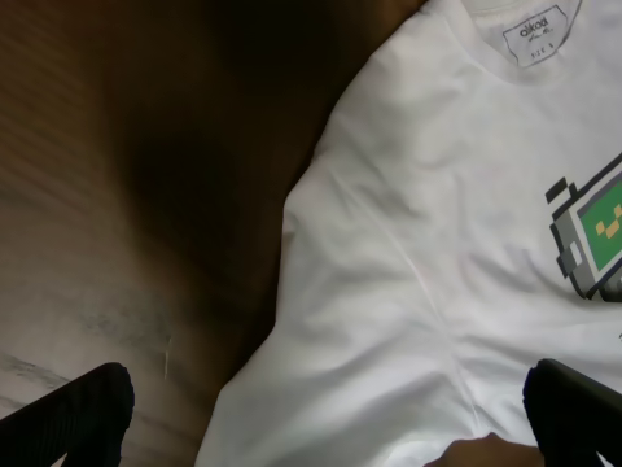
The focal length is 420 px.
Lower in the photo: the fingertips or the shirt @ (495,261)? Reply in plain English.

The fingertips are lower in the photo.

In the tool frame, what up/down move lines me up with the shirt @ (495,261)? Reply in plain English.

Move the gripper 3.0 inches down.

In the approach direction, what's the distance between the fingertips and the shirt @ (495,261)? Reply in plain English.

7.4 inches.

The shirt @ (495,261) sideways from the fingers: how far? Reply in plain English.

Approximately 4.6 inches right.

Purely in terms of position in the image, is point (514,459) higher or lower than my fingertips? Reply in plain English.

Point (514,459) is lower in the image.

